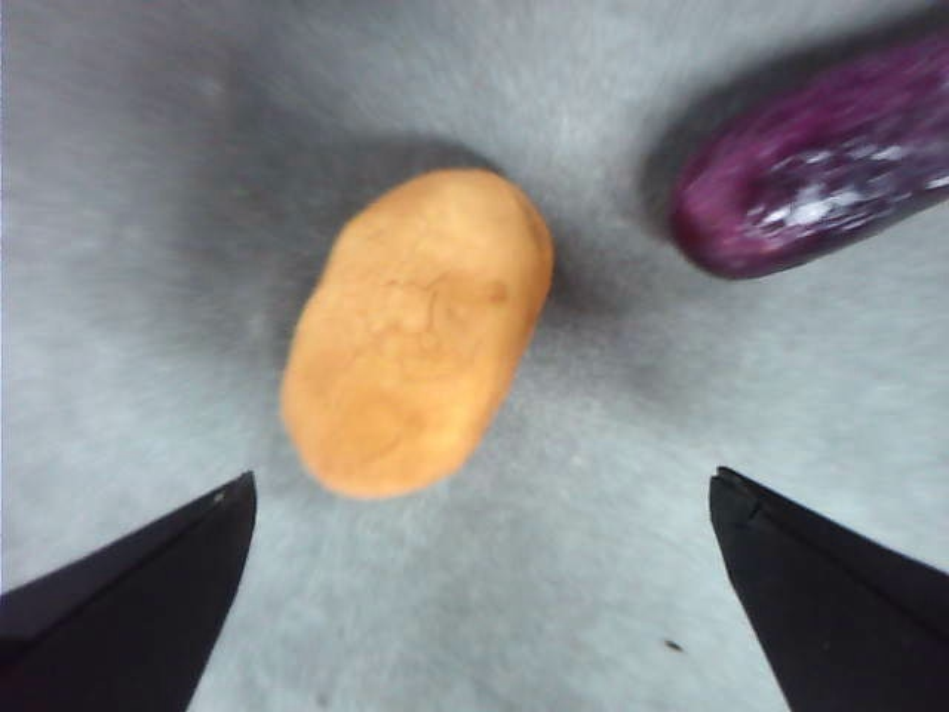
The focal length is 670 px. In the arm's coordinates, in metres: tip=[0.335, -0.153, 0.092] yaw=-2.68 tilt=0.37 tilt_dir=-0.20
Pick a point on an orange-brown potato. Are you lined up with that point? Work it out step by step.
Orange-brown potato: at (420, 315)
Going straight down, the gripper lands at: (562, 411)
Offset right in the image ~ -0.022 m
Offset up in the image ~ 0.033 m
Image right, in the arm's axes = (cos(yaw), sin(yaw)) = (cos(-2.68), sin(-2.68)) = (-0.895, -0.445)
Image up, in the arm's axes = (-sin(yaw), cos(yaw)) = (0.445, -0.895)
Move = offset right * image right + offset up * image up = -0.022 * (-0.895, -0.445) + 0.033 * (0.445, -0.895) = (0.034, -0.020) m
Target = tip + move = (0.335, -0.153) + (0.034, -0.020) = (0.369, -0.173) m
Length of the move = sqrt(0.034**2 + (-0.020)**2) = 0.039 m
Lined up (within 0.02 m)? 0.039 >= 0.02, so no
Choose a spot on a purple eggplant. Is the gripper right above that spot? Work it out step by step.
Purple eggplant: at (841, 156)
Going straight down, the gripper lands at: (562, 411)
Offset right in the image ~ 0.068 m
Offset up in the image ~ 0.068 m
Image right, in the arm's axes = (cos(yaw), sin(yaw)) = (cos(-2.68), sin(-2.68)) = (-0.895, -0.445)
Image up, in the arm's axes = (-sin(yaw), cos(yaw)) = (0.445, -0.895)
Move = offset right * image right + offset up * image up = 0.068 * (-0.895, -0.445) + 0.068 * (0.445, -0.895) = (-0.031, -0.091) m
Target = tip + move = (0.335, -0.153) + (-0.031, -0.091) = (0.304, -0.244) m
Length of the move = sqrt((-0.031)**2 + (-0.091)**2) = 0.096 m
Lined up (within 0.02 m)? 0.096 >= 0.02, so no
